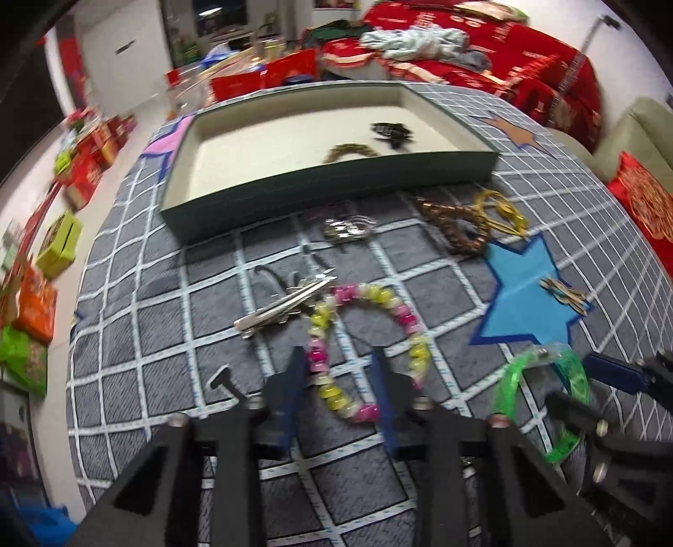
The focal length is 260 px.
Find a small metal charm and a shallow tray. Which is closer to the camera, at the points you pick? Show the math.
Small metal charm: at (351, 228), depth ≈ 17.0 cm
Shallow tray: at (248, 158), depth ≈ 22.2 cm
Compare the depths: 17.0 < 22.2
Answer: small metal charm
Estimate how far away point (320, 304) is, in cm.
14.1
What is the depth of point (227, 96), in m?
0.542
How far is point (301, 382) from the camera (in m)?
0.095
